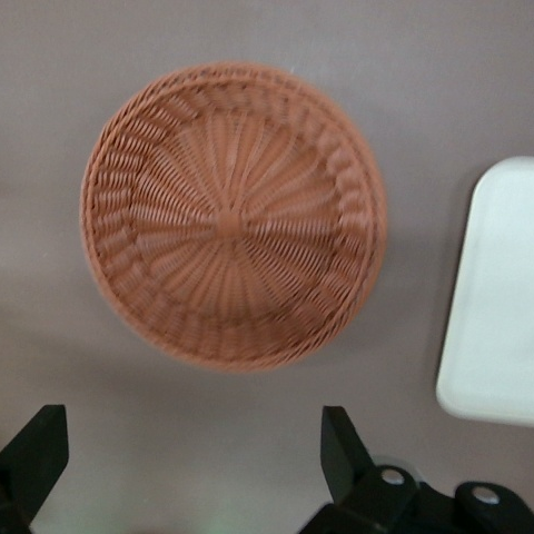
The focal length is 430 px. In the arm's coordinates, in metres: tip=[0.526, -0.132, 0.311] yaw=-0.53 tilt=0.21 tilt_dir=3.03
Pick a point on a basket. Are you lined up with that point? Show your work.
Basket: at (234, 217)
Going straight down, the gripper lands at: (271, 253)
Offset right in the picture ≈ -0.039 m
Offset up in the picture ≈ 0.036 m
Picture right, in the arm's axes = (cos(yaw), sin(yaw)) = (cos(-0.53), sin(-0.53)) = (0.863, -0.506)
Picture up, in the arm's axes = (-sin(yaw), cos(yaw)) = (0.506, 0.863)
Move = offset right × picture right + offset up × picture up = -0.039 × (0.863, -0.506) + 0.036 × (0.506, 0.863) = (-0.015, 0.051) m
Goal = tip + move = (0.526, -0.132) + (-0.015, 0.051) = (0.511, -0.081) m
Length of the move = √((-0.015)² + 0.051²) = 0.053 m
Lined up (within 0.02 m)? 0.053 ≥ 0.02, so no
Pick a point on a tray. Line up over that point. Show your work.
Tray: at (527, 299)
Going straight down, the gripper lands at: (271, 253)
Offset right in the picture ≈ 0.253 m
Offset up in the picture ≈ -0.043 m
Picture right, in the arm's axes = (cos(yaw), sin(yaw)) = (cos(-0.53), sin(-0.53)) = (0.863, -0.506)
Picture up, in the arm's axes = (-sin(yaw), cos(yaw)) = (0.506, 0.863)
Move = offset right × picture right + offset up × picture up = 0.253 × (0.863, -0.506) + (-0.043) × (0.506, 0.863) = (0.197, -0.165) m
Goal = tip + move = (0.526, -0.132) + (0.197, -0.165) = (0.723, -0.297) m
Length of the move = √(0.197² + (-0.165)²) = 0.257 m
Lined up already (within 0.02 m)? 0.257 ≥ 0.02, so no
